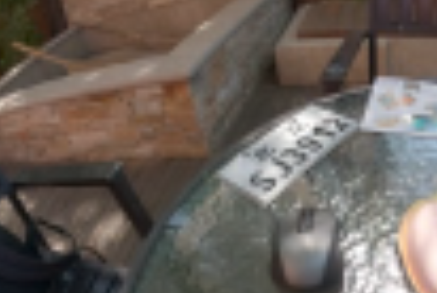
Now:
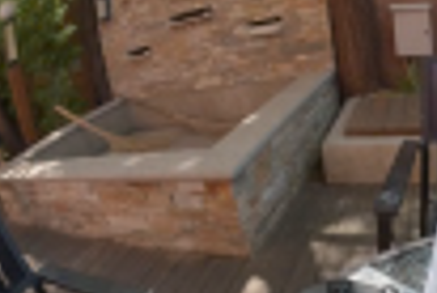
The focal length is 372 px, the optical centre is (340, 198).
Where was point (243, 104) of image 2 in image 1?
[197, 15]
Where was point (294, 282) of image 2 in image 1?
hidden
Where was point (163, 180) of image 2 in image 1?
[122, 88]
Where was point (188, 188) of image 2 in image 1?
[147, 93]
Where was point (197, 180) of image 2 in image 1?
[155, 83]
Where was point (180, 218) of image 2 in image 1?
[140, 125]
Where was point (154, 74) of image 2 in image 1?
out of view
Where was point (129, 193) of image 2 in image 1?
[89, 107]
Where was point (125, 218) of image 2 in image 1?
[86, 134]
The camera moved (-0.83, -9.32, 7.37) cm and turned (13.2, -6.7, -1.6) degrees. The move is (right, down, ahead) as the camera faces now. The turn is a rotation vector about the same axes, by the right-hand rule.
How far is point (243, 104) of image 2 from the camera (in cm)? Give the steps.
In image 1: (197, 15)
Lens distortion: too large to triangulate
Depth ≈ 333.5 cm
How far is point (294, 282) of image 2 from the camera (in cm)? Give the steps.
In image 1: hidden, so can't triangulate
Depth ≈ 153.1 cm
